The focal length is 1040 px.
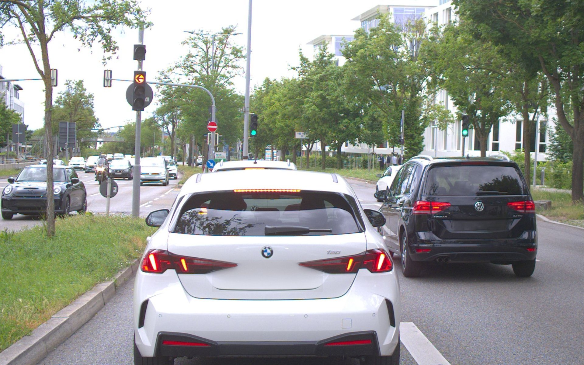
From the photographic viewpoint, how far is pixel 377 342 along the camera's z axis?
21.3 ft

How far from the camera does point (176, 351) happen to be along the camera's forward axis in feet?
21.2

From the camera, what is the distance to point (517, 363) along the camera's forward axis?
322 inches

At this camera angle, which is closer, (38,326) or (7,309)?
(38,326)

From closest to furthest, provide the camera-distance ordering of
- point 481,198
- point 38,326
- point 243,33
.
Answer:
point 38,326
point 481,198
point 243,33

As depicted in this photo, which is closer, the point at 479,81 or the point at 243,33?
the point at 479,81

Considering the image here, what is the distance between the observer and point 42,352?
25.4 feet

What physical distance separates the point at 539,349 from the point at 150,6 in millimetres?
9018

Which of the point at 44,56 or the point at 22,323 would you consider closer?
the point at 22,323

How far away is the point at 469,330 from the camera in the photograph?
9.75 m

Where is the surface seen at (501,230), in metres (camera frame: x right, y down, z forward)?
(2.60, 0.63, 12.80)

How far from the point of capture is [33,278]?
11783 millimetres

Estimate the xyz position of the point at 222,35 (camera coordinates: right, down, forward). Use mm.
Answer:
(-4778, -10014, 73411)

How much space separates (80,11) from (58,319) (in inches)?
265

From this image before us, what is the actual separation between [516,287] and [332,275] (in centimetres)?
717

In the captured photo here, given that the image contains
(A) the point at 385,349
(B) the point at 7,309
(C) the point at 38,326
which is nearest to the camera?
(A) the point at 385,349

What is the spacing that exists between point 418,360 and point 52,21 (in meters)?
8.12

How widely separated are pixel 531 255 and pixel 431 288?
4.26ft

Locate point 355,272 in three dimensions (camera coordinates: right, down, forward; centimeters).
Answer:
(41, 58, 655)

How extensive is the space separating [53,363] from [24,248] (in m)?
6.88

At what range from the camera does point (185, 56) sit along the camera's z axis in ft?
260

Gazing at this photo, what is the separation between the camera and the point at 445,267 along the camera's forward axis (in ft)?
41.8

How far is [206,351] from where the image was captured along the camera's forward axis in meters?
6.43
